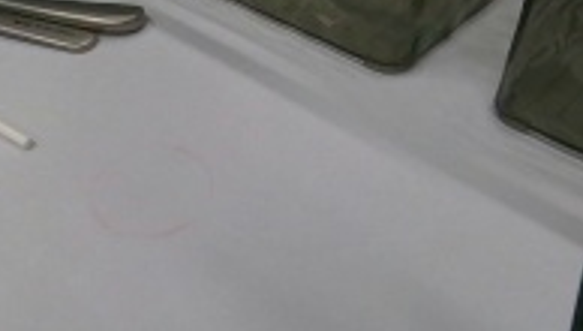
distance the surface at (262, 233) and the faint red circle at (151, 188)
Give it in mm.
40 millimetres
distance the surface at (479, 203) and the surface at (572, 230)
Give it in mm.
24 millimetres
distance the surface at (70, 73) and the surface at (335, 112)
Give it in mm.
102 millimetres
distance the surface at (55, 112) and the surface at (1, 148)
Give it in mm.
24 millimetres
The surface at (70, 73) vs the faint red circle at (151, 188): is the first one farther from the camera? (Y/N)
Y
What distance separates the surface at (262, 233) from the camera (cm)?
19.0 centimetres
